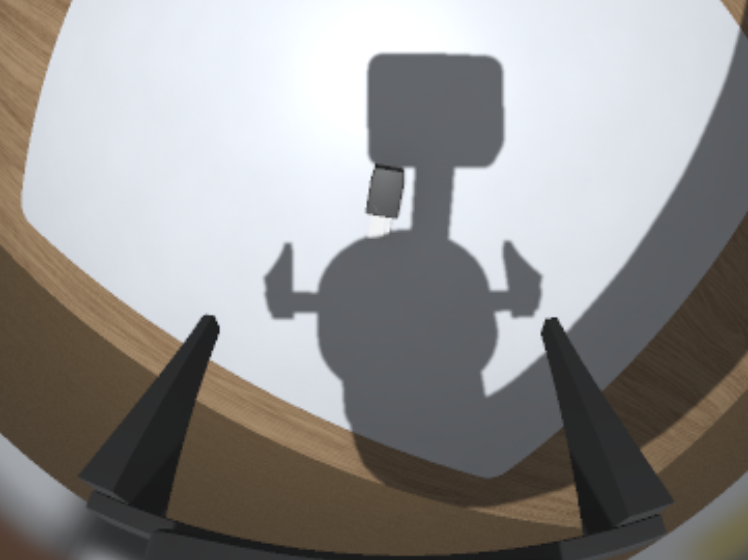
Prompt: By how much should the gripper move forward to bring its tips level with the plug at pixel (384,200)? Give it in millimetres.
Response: roughly 105 millimetres

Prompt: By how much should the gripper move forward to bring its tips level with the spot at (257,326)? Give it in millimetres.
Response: roughly 96 millimetres

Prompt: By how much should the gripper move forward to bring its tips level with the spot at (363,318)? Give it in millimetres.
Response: roughly 100 millimetres

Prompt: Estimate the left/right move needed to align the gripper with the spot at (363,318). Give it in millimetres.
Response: 18 millimetres to the left

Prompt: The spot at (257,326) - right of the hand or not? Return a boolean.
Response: false

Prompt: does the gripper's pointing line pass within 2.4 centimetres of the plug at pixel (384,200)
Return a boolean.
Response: true

